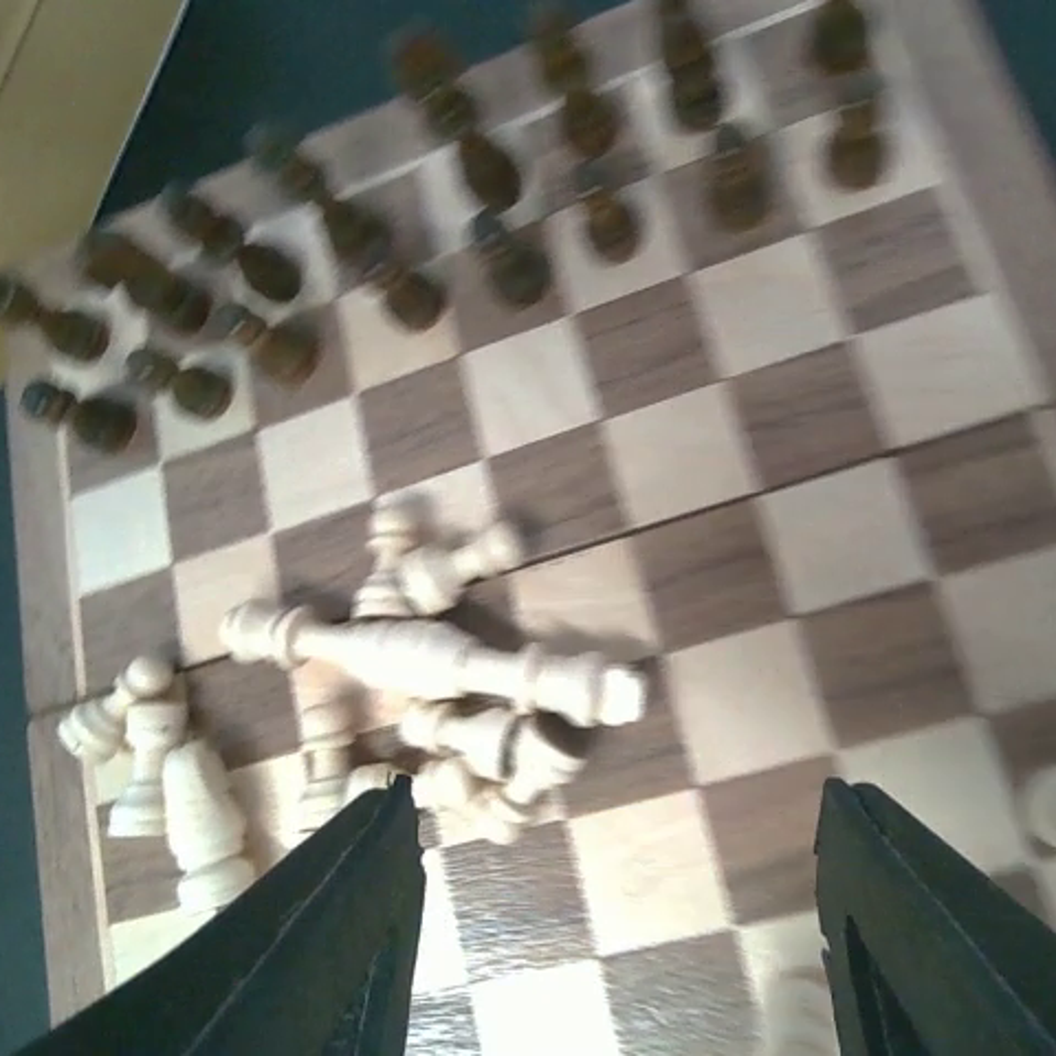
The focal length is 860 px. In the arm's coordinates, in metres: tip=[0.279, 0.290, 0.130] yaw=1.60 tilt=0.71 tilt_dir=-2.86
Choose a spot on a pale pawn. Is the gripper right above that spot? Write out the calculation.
Pale pawn: at (203, 815)
Where the gripper would land: (710, 782)
Error right in the picture ≈ -0.116 m
Error up in the picture ≈ -0.009 m
Picture right, in the arm's axes = (cos(yaw), sin(yaw)) = (cos(1.60), sin(1.60)) = (-0.029, 1.000)
Picture up, in the arm's axes = (-sin(yaw), cos(yaw)) = (-1.000, -0.029)
Move = error right × picture right + error up × picture up = -0.116 × (-0.029, 1.000) + (-0.009) × (-1.000, -0.029) = (0.012, -0.116) m
Target = tip + move = (0.279, 0.290) + (0.012, -0.116) = (0.291, 0.174) m
Distance to move = √(0.012² + (-0.116)²) = 0.117 m
Lined up (within 0.02 m)? 0.117 ≥ 0.02, so no
